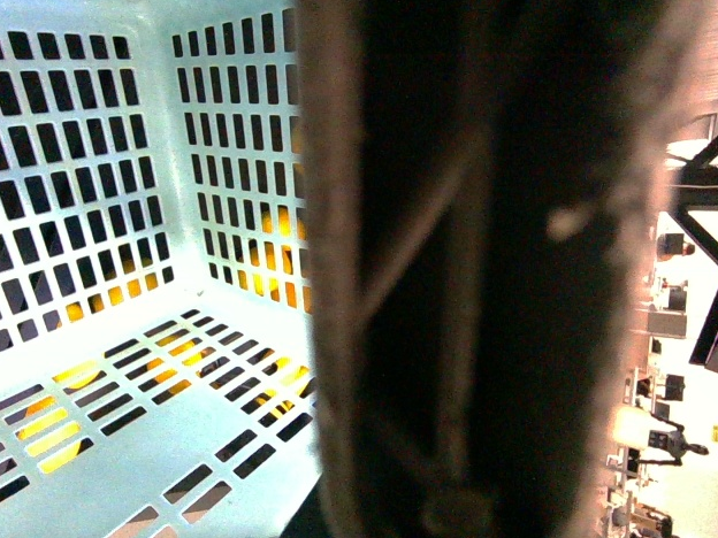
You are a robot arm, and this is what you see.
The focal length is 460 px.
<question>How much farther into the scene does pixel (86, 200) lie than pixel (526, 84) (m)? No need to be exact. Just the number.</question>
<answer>0.21</answer>
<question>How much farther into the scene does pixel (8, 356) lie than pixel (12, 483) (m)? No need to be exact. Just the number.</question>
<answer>0.05</answer>
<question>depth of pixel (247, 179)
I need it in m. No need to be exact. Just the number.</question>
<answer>0.30</answer>
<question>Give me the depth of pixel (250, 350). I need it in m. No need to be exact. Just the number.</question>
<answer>0.31</answer>
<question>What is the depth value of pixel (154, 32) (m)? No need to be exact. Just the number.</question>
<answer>0.29</answer>
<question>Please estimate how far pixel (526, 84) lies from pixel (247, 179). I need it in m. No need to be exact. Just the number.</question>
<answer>0.24</answer>
